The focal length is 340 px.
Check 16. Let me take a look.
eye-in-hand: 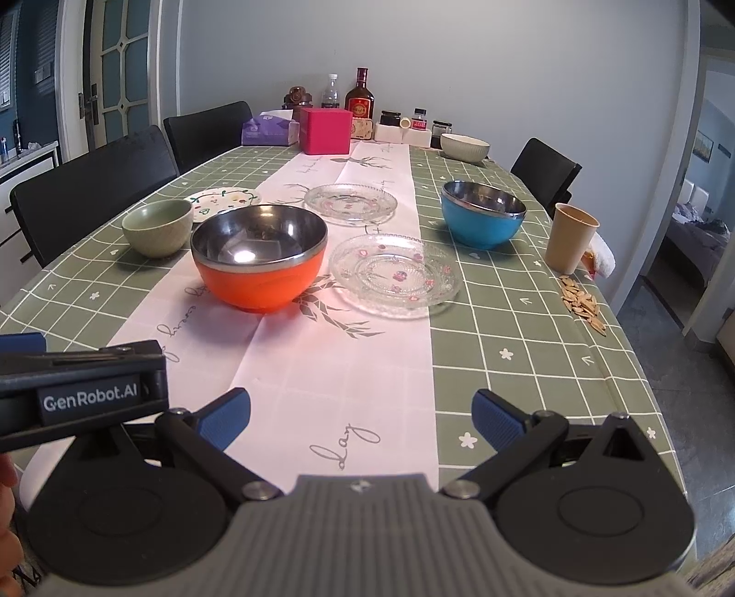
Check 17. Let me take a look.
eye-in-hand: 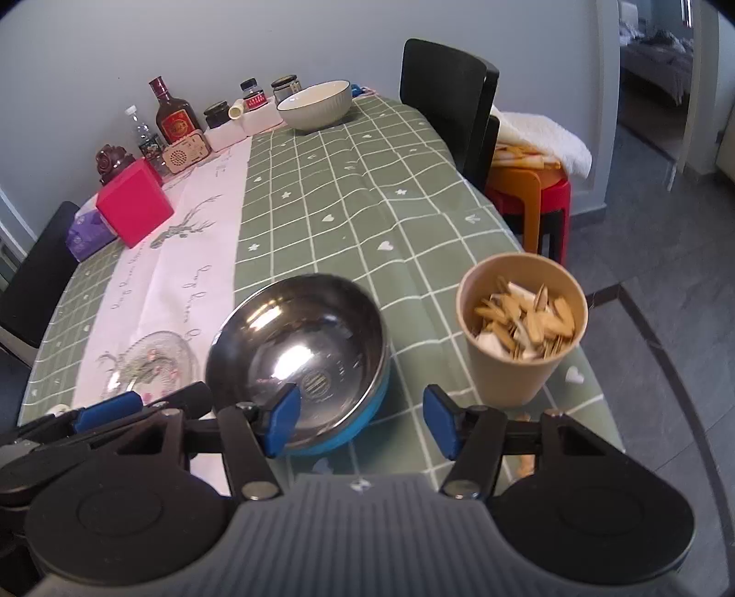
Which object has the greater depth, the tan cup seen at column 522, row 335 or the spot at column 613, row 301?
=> I think the spot at column 613, row 301.
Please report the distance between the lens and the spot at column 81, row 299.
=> Looks like 503mm.
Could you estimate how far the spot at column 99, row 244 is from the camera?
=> I'd say 601mm.
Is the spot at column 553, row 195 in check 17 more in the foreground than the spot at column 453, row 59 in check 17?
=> No.
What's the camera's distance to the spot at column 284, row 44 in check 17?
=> Looks like 631mm.
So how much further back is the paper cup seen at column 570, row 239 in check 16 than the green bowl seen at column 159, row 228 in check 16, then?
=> by 82mm
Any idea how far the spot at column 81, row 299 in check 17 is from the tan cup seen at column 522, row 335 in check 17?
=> Straight line: 715mm.
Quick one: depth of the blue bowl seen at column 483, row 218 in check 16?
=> I'd estimate 418mm.
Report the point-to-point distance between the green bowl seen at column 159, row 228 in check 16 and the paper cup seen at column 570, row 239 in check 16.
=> About 530mm, straight-line.
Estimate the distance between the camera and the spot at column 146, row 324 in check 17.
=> The depth is 384mm.
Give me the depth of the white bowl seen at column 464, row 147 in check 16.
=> It's 860mm away.
